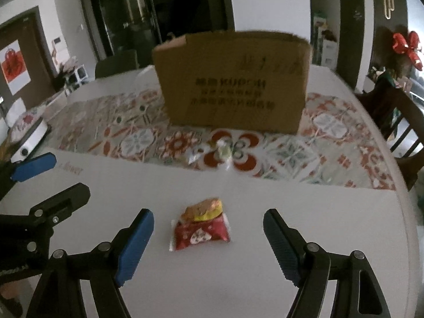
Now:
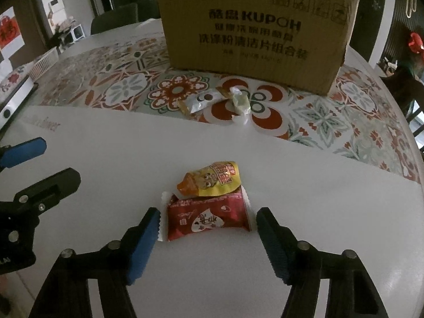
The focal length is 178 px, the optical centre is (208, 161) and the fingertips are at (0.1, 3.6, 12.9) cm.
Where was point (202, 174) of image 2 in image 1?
[197, 207]
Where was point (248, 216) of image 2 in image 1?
[228, 233]
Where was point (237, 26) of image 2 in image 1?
[218, 90]
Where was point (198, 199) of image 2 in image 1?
[194, 222]
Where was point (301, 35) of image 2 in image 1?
[267, 91]
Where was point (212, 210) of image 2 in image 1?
[203, 229]
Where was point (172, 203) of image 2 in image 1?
[178, 226]
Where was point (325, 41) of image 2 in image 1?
[287, 91]
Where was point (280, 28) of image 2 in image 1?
[250, 88]
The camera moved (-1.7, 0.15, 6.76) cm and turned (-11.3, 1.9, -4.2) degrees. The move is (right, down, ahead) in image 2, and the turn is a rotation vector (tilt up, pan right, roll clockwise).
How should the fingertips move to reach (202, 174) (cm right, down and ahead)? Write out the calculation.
Same point in image 1: (197, 207)
Lens distortion: too large to triangulate
Depth ~ 12.1 cm
Right of the camera = (x - centre x) * depth / focal length = (202 - 208) * 12.1 / 178 = -0.4 cm
Down from the camera = (y - centre y) * depth / focal length = (174 - 161) * 12.1 / 178 = 0.9 cm
Offset = (right, down, depth) - fingertips = (-0.4, 0.9, 12.1) - (0.1, 3.6, 12.9) = (-0.5, -2.7, -0.8) cm
Would closing now pinch that exact spot? no
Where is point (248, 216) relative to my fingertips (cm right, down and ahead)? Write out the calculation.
Same point in image 1: (228, 233)
Lens distortion: small
Corrected for the turn = (228, 233) rotated by (11.3, -1.9, 4.2) degrees = (217, 196)
Disparity in x = 217 - 248 = -31 px
Pixels from centre = 217 - 208 = 9 px
Depth = (focal length * move right - pixels from centre * move ahead) / disparity = (178 * (-1.7) - 9 * 6.76) / (-31) = (-302.6 - 60.84) / (-31) = -363.44 / (-31) = 11.7 cm
Right of the camera ~ 2.8 cm
Down from the camera ~ 3.8 cm
Offset = (right, down, depth) - fingertips = (2.8, 3.8, 11.7) - (0.1, 3.6, 12.9) = (2.7, 0.2, -1.2) cm
Would closing now pinch that exact spot? maybe
